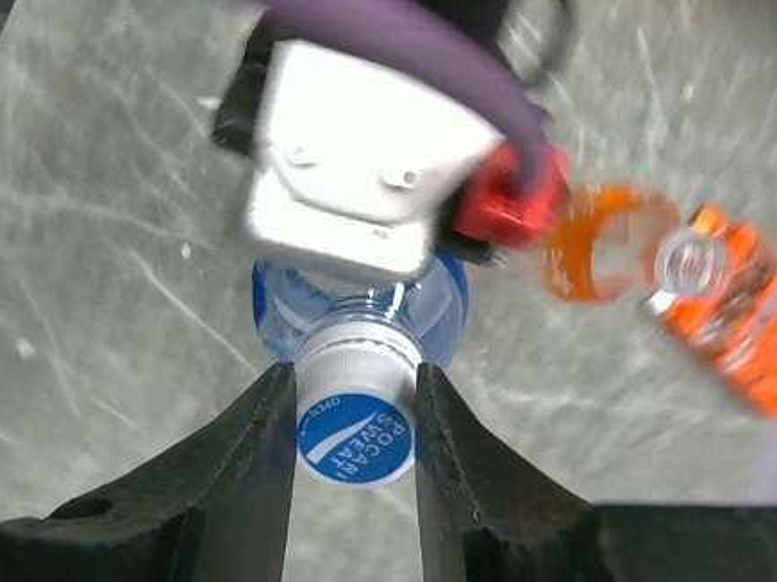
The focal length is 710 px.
Prompt: Consider the bottle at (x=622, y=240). Is the blue label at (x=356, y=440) to its right or its left in the image?
Response: Left.

Prompt: Quick one: the bottle narrower than 1 inch? (Y/N)
Response: N.

Prompt: Is the blue label down or up from the bottle, going by the image?
Response: Down.

Prompt: Destination is the blue label. Moving the bottle there: closer to the camera or farther from the camera?
Response: Closer.

